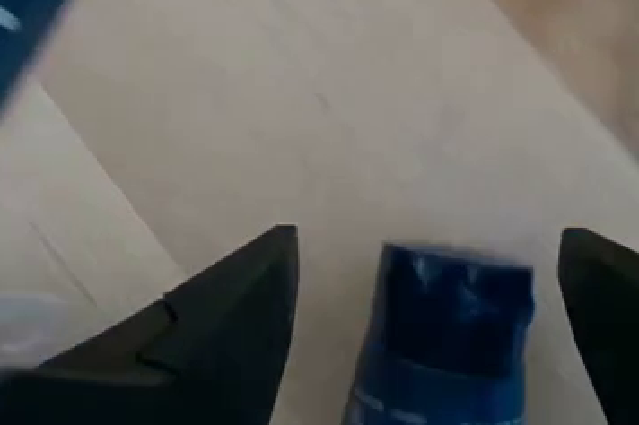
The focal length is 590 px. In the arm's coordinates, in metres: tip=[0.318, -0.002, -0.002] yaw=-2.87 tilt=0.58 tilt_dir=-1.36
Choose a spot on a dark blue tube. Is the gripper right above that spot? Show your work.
Dark blue tube: at (437, 355)
Going straight down, the gripper lands at: (437, 252)
Error right in the image ≈ -0.002 m
Error up in the image ≈ -0.017 m
Image right, in the arm's axes = (cos(yaw), sin(yaw)) = (cos(-2.87), sin(-2.87)) = (-0.963, -0.268)
Image up, in the arm's axes = (-sin(yaw), cos(yaw)) = (0.268, -0.963)
Move = error right · image right + error up · image up = -0.002 · (-0.963, -0.268) + (-0.017) · (0.268, -0.963) = (-0.003, 0.017) m
New position = tip + move = (0.318, -0.002) + (-0.003, 0.017) = (0.315, 0.015) m
Distance to move = √((-0.003)² + 0.017²) = 0.017 m
Lined up (within 0.02 m)? 0.017 < 0.02, so yes
